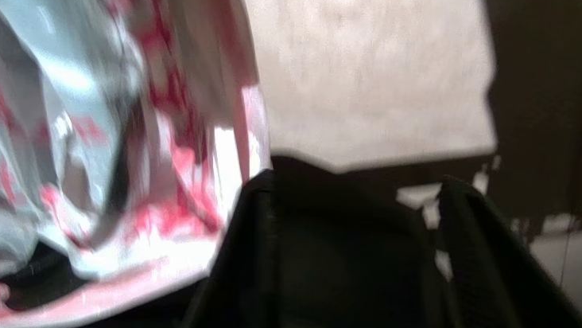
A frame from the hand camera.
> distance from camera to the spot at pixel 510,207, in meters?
0.595m.
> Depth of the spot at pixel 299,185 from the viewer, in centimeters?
56.5cm.
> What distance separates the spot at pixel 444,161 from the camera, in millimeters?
541mm.
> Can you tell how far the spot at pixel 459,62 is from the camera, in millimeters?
444mm.
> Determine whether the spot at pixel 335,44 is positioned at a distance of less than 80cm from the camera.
Yes.
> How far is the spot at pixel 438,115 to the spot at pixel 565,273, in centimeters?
39.6cm.
